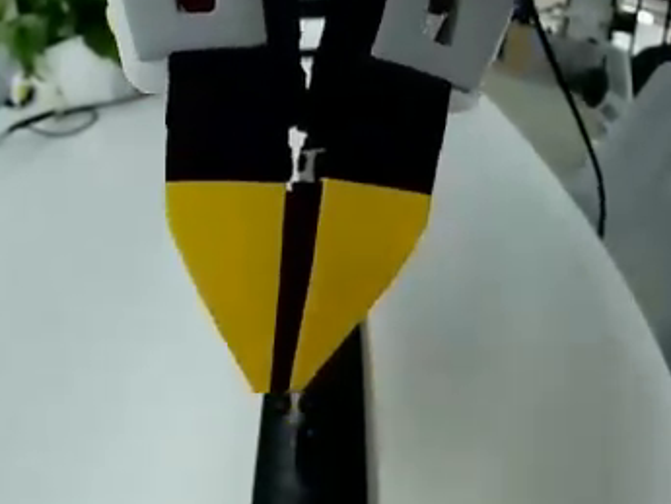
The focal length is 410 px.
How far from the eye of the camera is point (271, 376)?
83 millimetres

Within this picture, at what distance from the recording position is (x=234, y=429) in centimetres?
14.6

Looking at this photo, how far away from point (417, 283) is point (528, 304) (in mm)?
62

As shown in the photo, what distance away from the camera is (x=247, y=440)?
142 millimetres

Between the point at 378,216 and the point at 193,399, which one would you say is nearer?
the point at 378,216

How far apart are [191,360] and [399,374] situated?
0.092 meters

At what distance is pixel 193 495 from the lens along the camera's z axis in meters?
0.123

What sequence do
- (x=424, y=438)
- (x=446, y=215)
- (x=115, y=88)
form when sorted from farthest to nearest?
(x=115, y=88) > (x=446, y=215) > (x=424, y=438)

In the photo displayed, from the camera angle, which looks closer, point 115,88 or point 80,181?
point 80,181

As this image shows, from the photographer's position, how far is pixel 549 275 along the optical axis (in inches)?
8.82

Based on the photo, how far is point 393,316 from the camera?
195mm

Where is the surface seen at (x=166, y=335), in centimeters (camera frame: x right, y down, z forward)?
(-8.1, 3.8, 18.4)

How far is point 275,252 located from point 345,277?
0.045 feet

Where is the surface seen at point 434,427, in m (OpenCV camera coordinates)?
(0.040, 0.066, 0.147)

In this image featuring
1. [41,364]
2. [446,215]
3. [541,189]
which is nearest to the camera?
[41,364]

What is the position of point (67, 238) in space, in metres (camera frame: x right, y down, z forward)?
(-0.193, -0.020, 0.257)

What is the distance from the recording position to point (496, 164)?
0.343m

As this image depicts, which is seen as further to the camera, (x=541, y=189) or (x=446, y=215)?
(x=541, y=189)

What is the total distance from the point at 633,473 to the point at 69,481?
0.240 metres

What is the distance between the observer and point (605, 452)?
5.31 inches

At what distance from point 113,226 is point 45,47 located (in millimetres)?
400

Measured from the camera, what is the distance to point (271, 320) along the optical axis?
0.248 feet

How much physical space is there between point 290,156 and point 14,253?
296 millimetres
